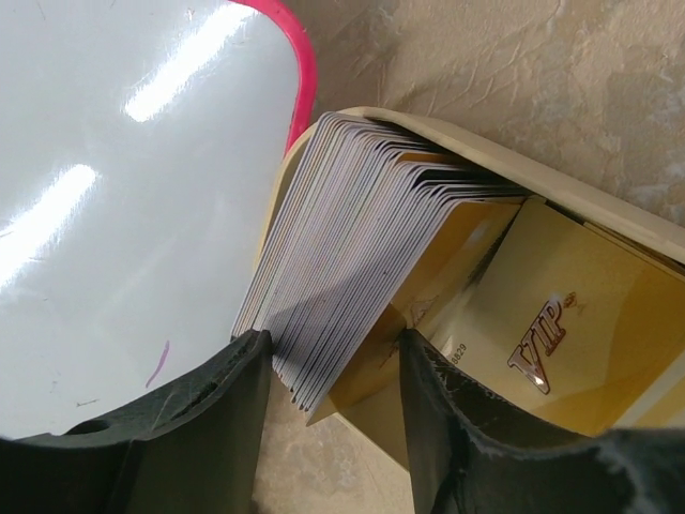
From the lens, point [453, 429] is about 7.1 centimetres away.
From the lens, point [474, 201] is about 11.4 centimetres away.
From the lens, point [346, 148] is about 12.1 centimetres away.
From the lens, point [176, 53] is about 14.4 centimetres away.
From the lens, point [124, 177] is about 16.3 centimetres away.
From the lens, point [492, 334] is about 15.2 centimetres away.
From the lens, point [310, 146] is about 12.7 centimetres away.
The real-world distance between point [492, 334] and point [474, 201] is approximately 5.7 centimetres.
